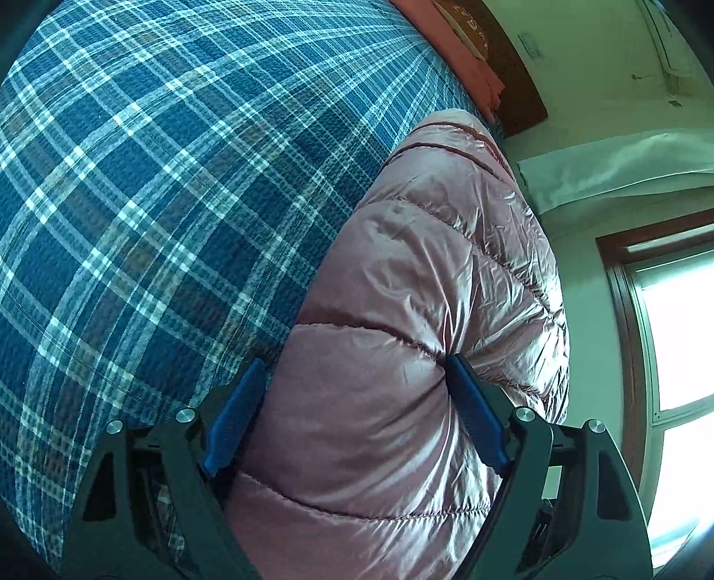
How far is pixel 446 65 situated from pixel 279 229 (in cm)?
110.4

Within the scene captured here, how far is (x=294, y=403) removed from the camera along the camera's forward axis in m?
0.09

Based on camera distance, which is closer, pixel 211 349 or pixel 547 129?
pixel 211 349

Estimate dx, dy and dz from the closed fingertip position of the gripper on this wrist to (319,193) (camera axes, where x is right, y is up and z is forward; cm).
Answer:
(-2.2, 9.2, 2.7)

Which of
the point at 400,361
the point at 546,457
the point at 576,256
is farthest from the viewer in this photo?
the point at 576,256

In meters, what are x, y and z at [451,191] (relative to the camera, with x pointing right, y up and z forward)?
(0.047, 0.049, 0.125)

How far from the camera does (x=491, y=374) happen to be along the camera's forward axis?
4.29 inches

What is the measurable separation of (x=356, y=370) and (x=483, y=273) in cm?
7.4

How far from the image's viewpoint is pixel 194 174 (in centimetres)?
10.0

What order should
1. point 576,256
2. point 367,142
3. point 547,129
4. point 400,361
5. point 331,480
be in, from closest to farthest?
1. point 331,480
2. point 400,361
3. point 367,142
4. point 576,256
5. point 547,129

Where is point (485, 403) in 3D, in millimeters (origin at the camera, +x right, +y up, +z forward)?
(43, -38, 78)

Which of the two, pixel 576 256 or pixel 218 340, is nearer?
pixel 218 340

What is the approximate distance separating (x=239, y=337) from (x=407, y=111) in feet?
1.04

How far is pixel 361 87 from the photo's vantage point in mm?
214

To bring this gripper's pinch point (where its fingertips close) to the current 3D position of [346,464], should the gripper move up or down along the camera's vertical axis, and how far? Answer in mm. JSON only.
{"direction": "down", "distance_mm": 22}

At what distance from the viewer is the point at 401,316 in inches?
3.87

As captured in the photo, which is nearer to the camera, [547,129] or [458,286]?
[458,286]

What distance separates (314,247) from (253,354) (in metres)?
0.07

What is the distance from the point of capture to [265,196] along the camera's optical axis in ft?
0.42

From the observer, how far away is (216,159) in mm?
109

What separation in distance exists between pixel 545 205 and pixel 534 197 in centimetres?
4.3

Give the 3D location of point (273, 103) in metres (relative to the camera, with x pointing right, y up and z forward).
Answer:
(-0.052, 0.116, 0.138)

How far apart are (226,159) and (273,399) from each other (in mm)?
111

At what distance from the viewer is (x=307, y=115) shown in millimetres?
158

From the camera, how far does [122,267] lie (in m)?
0.07

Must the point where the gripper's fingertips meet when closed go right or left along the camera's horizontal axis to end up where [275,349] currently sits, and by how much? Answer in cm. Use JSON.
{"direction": "left", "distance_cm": 3.7}

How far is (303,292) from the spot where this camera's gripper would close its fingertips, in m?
0.04
